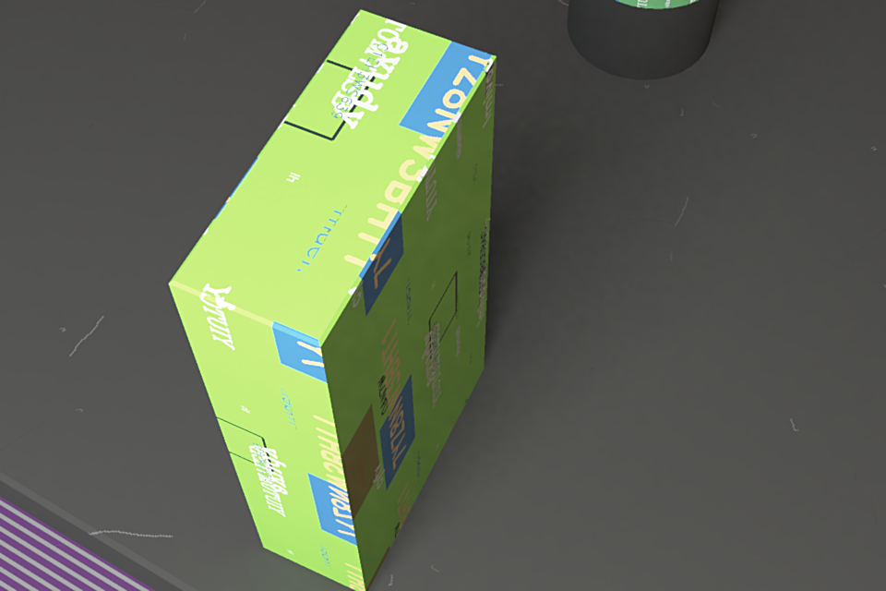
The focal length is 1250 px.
**Less than 60 cm from the camera: is that where the surface at column 327, row 414 is? Format: JSON**
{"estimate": true}

**Please tell me the depth of the box seen at column 351, row 294 as seen from the camera. [centimetres] Format: JSON**
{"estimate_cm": 26.6}

**So how far away from us is the surface at column 290, row 424 in this picture (centimetres)? Format: JSON**
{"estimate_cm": 30.3}

**how far apart the surface at column 327, row 414 and the box seen at column 351, row 294
[centimetres] Format: JSON**
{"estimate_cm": 3.5}

